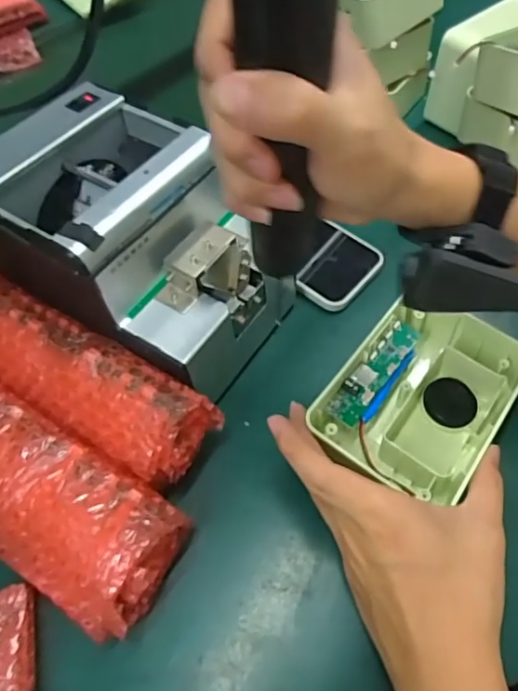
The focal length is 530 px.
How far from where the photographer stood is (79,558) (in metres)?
0.308

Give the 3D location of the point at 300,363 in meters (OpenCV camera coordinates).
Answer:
(0.036, 0.013, 0.434)

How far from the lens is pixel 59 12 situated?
76.5 cm

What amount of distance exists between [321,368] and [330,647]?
0.619 ft

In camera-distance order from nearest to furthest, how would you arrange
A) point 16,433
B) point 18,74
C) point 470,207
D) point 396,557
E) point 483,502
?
point 470,207, point 396,557, point 483,502, point 16,433, point 18,74

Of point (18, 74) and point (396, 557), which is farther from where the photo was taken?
point (18, 74)

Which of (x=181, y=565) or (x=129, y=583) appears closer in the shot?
(x=129, y=583)

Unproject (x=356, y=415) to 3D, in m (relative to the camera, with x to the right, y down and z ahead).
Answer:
(0.068, 0.046, 0.365)

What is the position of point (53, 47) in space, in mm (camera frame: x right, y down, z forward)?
(-277, -408, 730)

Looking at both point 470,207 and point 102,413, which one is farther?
point 102,413

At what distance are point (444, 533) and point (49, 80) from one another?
74.2 cm

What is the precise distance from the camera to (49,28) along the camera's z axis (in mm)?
751

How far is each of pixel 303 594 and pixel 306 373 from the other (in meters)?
0.159

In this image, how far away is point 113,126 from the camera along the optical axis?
1.254ft

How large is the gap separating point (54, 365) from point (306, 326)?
188mm

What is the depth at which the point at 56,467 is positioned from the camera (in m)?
0.332

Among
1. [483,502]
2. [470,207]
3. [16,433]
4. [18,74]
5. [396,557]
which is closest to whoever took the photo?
[470,207]

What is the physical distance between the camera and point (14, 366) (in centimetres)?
36.2

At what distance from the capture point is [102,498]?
12.63 inches

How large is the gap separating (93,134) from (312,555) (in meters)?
0.317

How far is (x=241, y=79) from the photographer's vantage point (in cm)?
17.6

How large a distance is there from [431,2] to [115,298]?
1.347 feet

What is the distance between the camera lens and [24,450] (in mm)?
335
